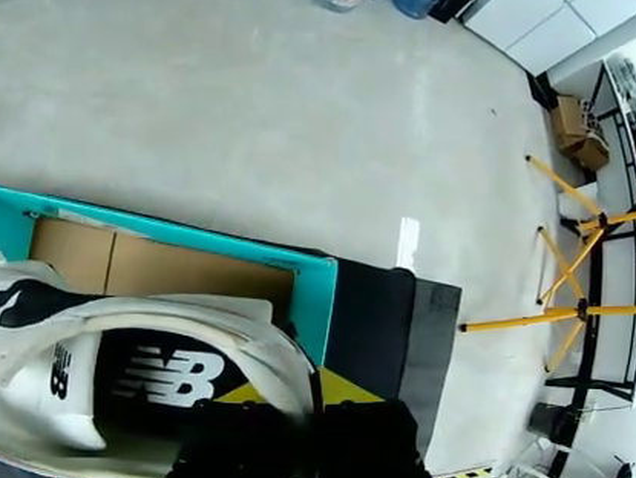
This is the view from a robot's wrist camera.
Please report the distance between the lens and the spot at (488, 435). Answer in a sentence. The z-distance from the camera to the spot at (488, 435) is 1.43 m.
Tell me which of the spot at (537, 307) and the spot at (144, 187) is more distant from the lens. Answer in a sentence. Looking at the spot at (537, 307) and the spot at (144, 187), the one further back is the spot at (537, 307).
Let me know whether the spot at (463, 147) is farther from the camera than 3 m. No
Which one is more distant from the lens: the spot at (497, 445) or the spot at (258, 264)? Answer in a sentence. Of the two, the spot at (497, 445) and the spot at (258, 264), the farther is the spot at (497, 445).
What's the as-the-crow-flies distance from the spot at (488, 435) to the spot at (497, 445)? Answer in a sentence. The spot at (497, 445) lies at a distance from the spot at (488, 435) of about 0.16 m.
Where along the depth axis is the spot at (429, 317), counting from the camera? Answer in a sentence. The depth at the spot at (429, 317) is 0.50 m.
